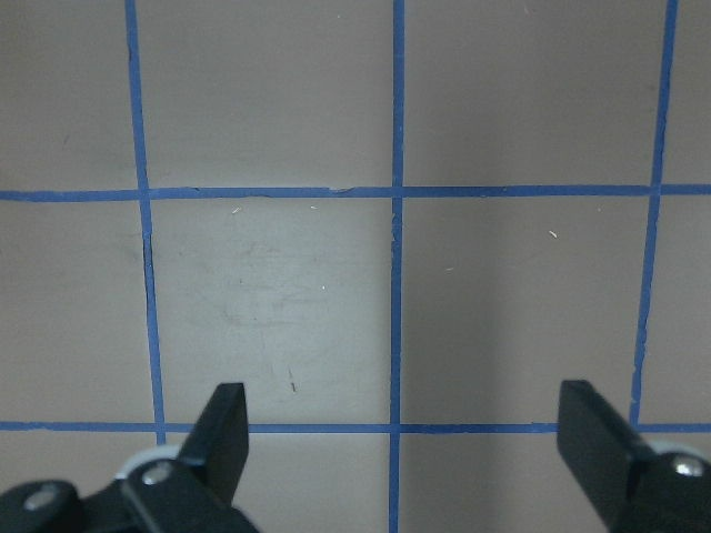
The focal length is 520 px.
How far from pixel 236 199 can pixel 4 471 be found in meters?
0.384

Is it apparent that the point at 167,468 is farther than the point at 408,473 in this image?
No

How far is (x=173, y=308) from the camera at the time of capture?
1.675 feet

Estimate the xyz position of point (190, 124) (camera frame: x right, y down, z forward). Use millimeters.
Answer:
(-161, -130, 480)

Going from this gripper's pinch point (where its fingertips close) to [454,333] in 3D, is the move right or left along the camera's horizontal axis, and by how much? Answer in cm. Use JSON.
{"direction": "right", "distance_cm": 7.7}

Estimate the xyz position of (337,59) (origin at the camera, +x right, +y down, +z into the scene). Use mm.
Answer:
(-25, -185, 468)

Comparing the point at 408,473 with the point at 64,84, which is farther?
the point at 408,473

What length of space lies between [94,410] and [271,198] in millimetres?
286

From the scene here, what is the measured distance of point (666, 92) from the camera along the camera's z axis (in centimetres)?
46.8

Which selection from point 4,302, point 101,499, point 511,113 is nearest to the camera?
point 101,499

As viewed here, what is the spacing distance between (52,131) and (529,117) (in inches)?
17.37

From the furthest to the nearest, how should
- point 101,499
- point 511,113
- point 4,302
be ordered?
point 4,302 > point 511,113 > point 101,499

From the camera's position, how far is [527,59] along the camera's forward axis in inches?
18.30

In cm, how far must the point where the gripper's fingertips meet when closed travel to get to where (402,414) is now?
38.5

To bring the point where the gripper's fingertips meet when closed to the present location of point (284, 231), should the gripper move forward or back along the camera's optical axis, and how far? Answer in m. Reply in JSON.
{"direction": "forward", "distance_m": 0.337}

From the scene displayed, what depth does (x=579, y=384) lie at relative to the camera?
0.447ft

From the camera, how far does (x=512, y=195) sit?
486mm

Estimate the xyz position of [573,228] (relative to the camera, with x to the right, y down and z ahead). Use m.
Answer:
(0.197, -0.035, 0.491)

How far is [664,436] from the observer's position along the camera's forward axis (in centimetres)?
52.7

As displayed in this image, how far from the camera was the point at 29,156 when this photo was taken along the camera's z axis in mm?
487

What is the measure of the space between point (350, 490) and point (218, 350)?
0.200 meters

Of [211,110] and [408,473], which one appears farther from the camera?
[408,473]

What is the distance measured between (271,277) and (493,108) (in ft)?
0.855

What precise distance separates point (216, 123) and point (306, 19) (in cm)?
12.4

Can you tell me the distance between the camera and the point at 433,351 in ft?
1.688

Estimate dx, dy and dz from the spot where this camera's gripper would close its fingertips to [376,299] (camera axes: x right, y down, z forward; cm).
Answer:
(-0.1, -0.5, 34.7)

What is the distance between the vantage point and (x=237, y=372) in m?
0.521
